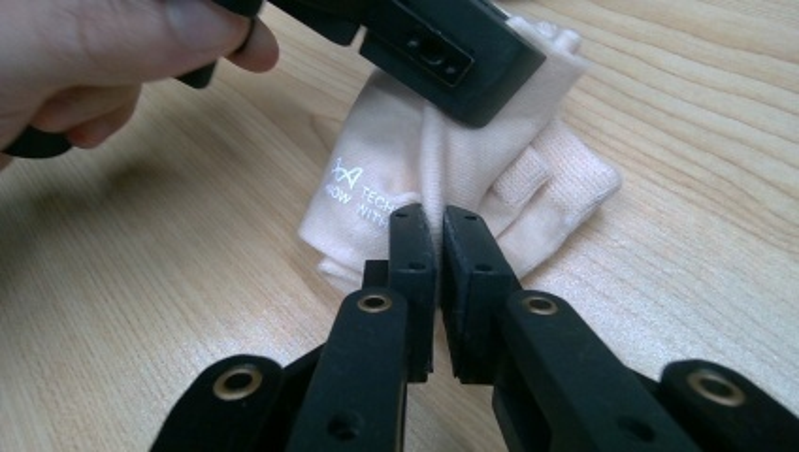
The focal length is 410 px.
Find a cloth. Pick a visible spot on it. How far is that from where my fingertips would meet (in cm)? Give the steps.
Where the fingertips would meet: at (431, 249), depth ≈ 11.2 cm
Cloth: at (409, 157), depth ≈ 9.9 cm
Forward = object depth - fingertip depth = 9.9 - 11.2 = -1.3 cm
Right of the fingertips ≈ -0.6 cm
Down from the fingertips ≈ -2.3 cm
Total distance = √(forward² + right² + down²) = √((-1.3)² + (-0.6)² + (-2.3)²) = 2.7 cm
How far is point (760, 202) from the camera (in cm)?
11.2
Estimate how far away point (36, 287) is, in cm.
14.0
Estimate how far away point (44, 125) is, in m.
0.110
